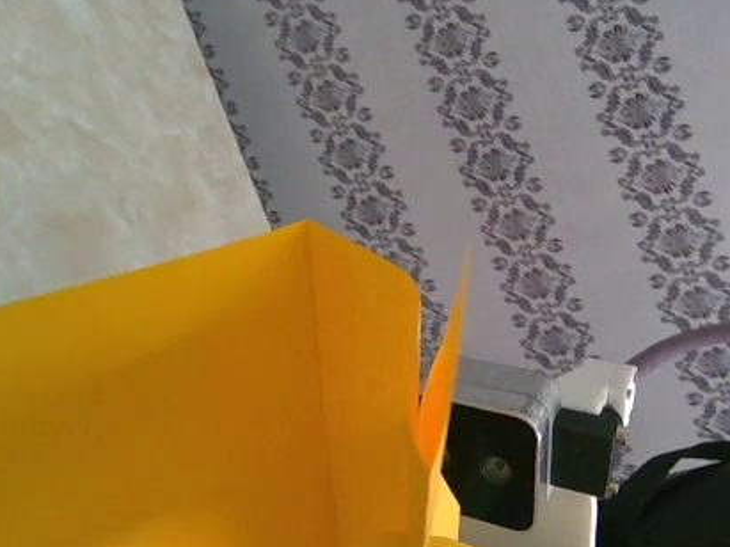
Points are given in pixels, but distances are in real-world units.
How far does point (116,87) sit from point (725,169)? No need to be exact. Answer in a sentence.
They're about 49cm apart.
How far apart are point (377,240) and point (245,29) in real space, point to point? No need to be exact. Tell me briefly.
About 24cm, straight-line.
Point (116,87) and point (588,198): which of them is farther from the lens? Answer in a sentence.
The farther one is point (588,198).
Which would the camera see as farther away: point (725,169) or point (377,240)? Answer in a sentence.
I think point (377,240).
In the actual world, point (400,229) is how far from point (501,208)? No need to be exact. Answer in a sentence.
I get 10cm.
How far does point (501,208) lie from the point of view of this shot? No need to be exact. Tell me briefly.
Maybe 65cm.
What's the distance from my viewpoint to point (245,29)? No need to be exact. Answer in a sentence.
Its depth is about 71cm.
